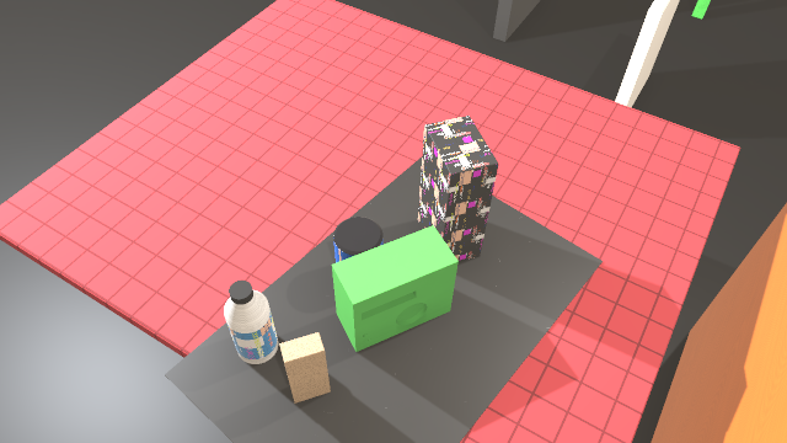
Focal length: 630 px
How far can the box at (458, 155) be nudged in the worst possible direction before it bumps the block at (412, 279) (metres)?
0.027 m
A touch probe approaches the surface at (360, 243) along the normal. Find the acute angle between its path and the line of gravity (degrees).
0°
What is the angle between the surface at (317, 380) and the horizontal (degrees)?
90°
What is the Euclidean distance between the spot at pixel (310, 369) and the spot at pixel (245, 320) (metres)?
0.109 m
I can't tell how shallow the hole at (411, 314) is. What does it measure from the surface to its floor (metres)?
0.008 m
